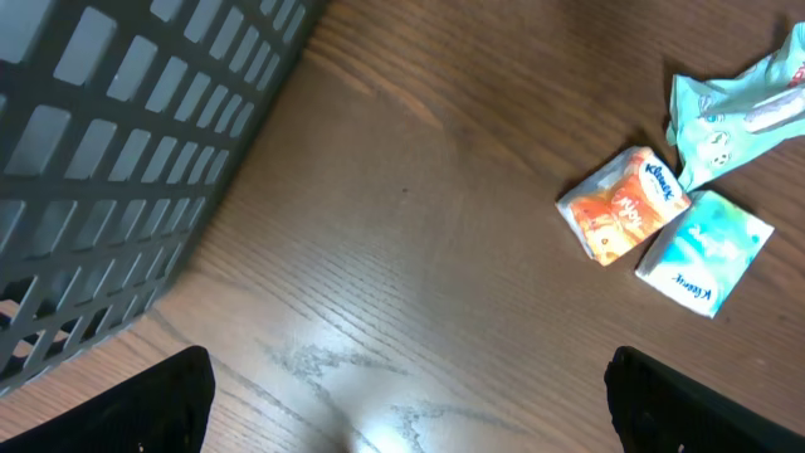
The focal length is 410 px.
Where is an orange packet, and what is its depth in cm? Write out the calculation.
Location: (630, 199)
Opposite edges: (578, 235), (669, 170)
Apparent size = sqrt((669 - 578)**2 + (235 - 170)**2) = 112 px
True size ~ 7.4 cm
Distance = focal length * true size / apparent size = 410 * 7.4 / 112 = 27.1 cm
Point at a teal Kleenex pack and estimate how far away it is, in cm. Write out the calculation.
Location: (706, 247)
Opposite edges: (671, 298), (735, 205)
Apparent size = sqrt((735 - 671)**2 + (298 - 205)**2) = 113 px
True size ~ 7.5 cm
Distance = focal length * true size / apparent size = 410 * 7.5 / 113 = 27.2 cm
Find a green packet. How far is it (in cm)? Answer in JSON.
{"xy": [736, 115], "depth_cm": 26.2}
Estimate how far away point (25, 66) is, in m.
0.12
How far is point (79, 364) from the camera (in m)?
0.33
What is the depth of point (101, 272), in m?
0.21
